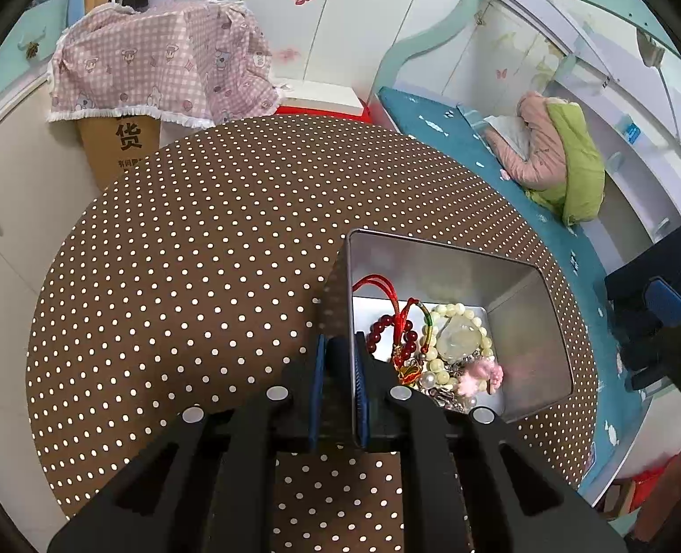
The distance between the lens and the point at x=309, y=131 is 29 cm.
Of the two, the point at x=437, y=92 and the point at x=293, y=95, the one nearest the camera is the point at x=293, y=95.
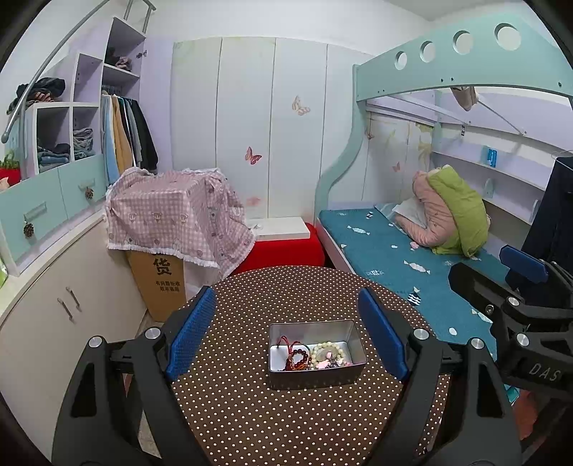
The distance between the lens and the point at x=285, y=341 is 35 cm.
